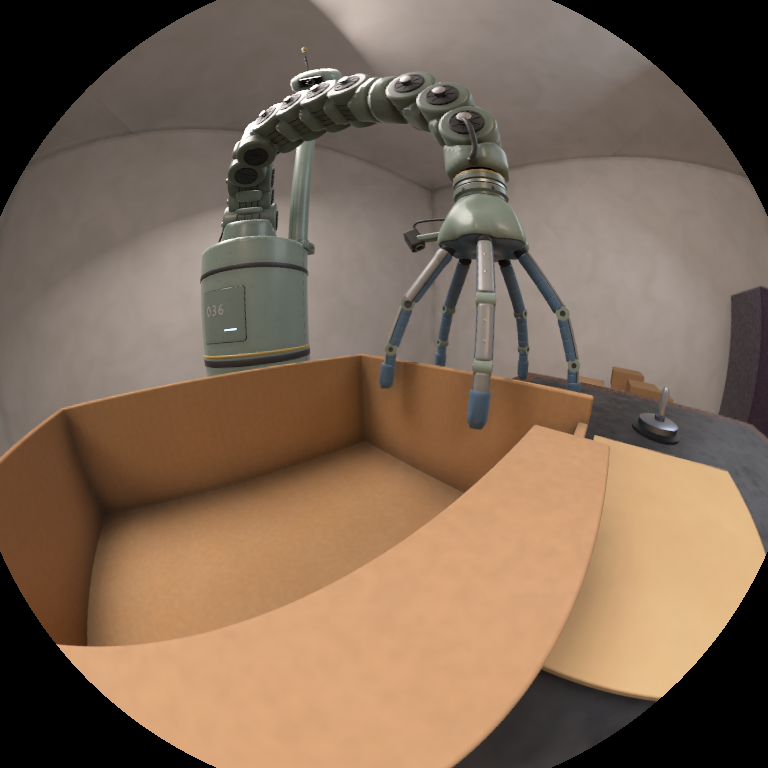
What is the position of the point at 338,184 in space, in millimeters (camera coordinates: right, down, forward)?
(-498, -2185, 2132)

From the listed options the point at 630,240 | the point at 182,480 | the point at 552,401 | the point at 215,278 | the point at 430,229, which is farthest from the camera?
the point at 430,229

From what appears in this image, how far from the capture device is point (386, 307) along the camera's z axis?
2911 millimetres

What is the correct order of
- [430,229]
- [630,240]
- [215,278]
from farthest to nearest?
[430,229], [630,240], [215,278]

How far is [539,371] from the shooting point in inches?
98.46

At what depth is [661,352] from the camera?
1357 mm

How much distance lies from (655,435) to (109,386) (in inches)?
112.43

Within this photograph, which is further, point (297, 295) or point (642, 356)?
point (642, 356)

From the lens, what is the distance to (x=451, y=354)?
11.233 feet

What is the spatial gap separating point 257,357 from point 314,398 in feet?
0.925

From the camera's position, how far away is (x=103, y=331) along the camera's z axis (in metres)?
1.054

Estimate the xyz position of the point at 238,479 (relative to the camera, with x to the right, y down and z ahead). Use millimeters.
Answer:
(-164, 108, 238)

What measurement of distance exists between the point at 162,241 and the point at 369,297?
2.209 m

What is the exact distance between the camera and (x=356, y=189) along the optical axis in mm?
2284

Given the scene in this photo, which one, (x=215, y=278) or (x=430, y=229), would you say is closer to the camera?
(x=215, y=278)

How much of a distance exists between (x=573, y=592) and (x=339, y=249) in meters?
2.784

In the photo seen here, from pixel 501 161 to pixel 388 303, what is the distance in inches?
112.34

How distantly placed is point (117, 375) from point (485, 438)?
2431mm

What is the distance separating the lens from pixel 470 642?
0.093ft

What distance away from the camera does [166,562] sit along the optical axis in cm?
11.1

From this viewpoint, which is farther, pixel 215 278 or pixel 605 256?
pixel 605 256

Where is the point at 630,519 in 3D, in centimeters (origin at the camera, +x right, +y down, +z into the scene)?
(24.1, 13.3, 13.5)

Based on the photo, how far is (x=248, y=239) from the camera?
417mm
